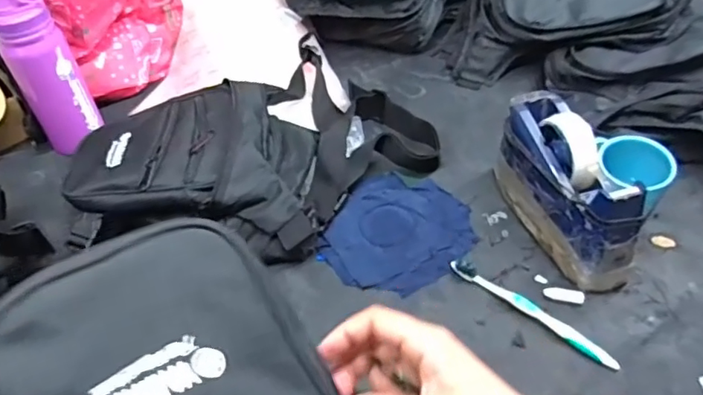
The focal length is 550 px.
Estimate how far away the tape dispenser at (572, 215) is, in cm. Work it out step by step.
Edge pixels: (505, 122), (631, 270)
Real size parallel to the image plane ≈ 21.3 cm
Size in the image = sqrt((631 - 505)^2 + (270 - 122)^2) = 194 px
Distance = focal length * real size / size in the image = 550 * 21.3 / 194 = 60.4 cm
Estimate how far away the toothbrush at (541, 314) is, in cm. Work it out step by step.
Edge pixels: (452, 261), (620, 367)
Real size parallel to the image plane ≈ 20.0 cm
Size in the image = sqrt((620 - 452)^2 + (367 - 261)^2) = 199 px
Distance = focal length * real size / size in the image = 550 * 20.0 / 199 = 55.3 cm
